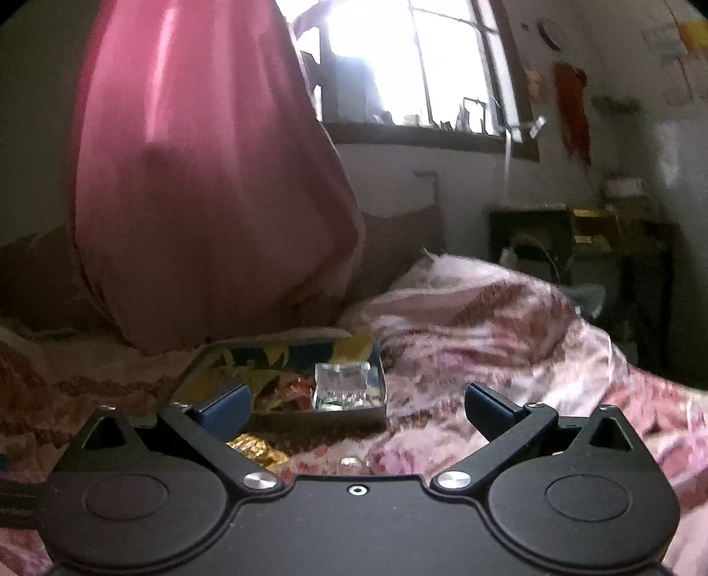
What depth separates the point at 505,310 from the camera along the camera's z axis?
0.600 meters

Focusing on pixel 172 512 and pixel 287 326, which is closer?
pixel 172 512

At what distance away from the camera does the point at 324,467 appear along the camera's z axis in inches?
13.29

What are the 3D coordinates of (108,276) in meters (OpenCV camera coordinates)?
(-0.671, -0.080, 0.706)

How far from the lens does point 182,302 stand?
811 millimetres

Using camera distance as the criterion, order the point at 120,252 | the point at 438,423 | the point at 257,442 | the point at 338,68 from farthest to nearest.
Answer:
the point at 338,68 → the point at 120,252 → the point at 438,423 → the point at 257,442

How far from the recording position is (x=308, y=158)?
770 mm

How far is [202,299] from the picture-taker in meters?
0.848

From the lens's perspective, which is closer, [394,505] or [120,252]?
[394,505]

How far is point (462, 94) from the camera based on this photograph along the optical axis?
1.138 metres

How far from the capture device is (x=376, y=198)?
1030mm

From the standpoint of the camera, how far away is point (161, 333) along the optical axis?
0.754 meters

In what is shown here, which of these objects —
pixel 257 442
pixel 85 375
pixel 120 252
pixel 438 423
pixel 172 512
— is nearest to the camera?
pixel 172 512

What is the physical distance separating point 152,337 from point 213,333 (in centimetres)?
18.7

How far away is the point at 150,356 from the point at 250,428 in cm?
40.6

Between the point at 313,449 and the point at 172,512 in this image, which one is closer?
the point at 172,512

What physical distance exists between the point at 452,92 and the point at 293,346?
3.914 feet

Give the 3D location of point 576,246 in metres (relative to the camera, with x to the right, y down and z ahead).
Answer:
(0.668, -0.181, 0.840)

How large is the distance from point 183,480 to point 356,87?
1230mm

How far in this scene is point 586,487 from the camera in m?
0.045

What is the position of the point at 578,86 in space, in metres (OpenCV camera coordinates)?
(1.108, -1.103, 1.108)

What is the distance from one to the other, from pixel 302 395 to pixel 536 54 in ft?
5.912

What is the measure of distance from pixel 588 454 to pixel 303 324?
89.2 centimetres
